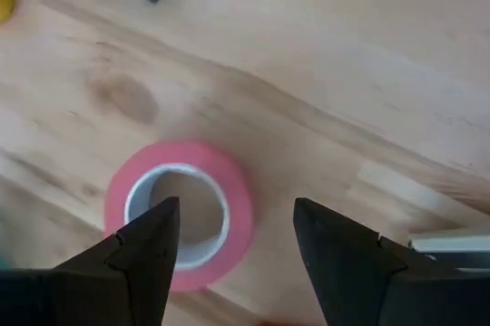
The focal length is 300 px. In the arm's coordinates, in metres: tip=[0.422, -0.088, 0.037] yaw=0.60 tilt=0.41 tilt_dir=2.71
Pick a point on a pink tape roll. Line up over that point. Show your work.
Pink tape roll: at (209, 258)
Where the gripper would land: (242, 215)
Error right in the image ≈ -0.013 m
Error up in the image ≈ -0.017 m
Image right, in the arm's axes = (cos(yaw), sin(yaw)) = (cos(0.60), sin(0.60)) = (0.825, 0.565)
Image up, in the arm's axes = (-sin(yaw), cos(yaw)) = (-0.565, 0.825)
Move = error right × image right + error up × image up = -0.013 × (0.825, 0.565) + (-0.017) × (-0.565, 0.825) = (-0.001, -0.021) m
New position = tip + move = (0.422, -0.088) + (-0.001, -0.021) = (0.421, -0.109) m
Length of the move = √((-0.001)² + (-0.021)²) = 0.021 m
Already lined up (within 0.02 m)? 0.021 ≥ 0.02, so no
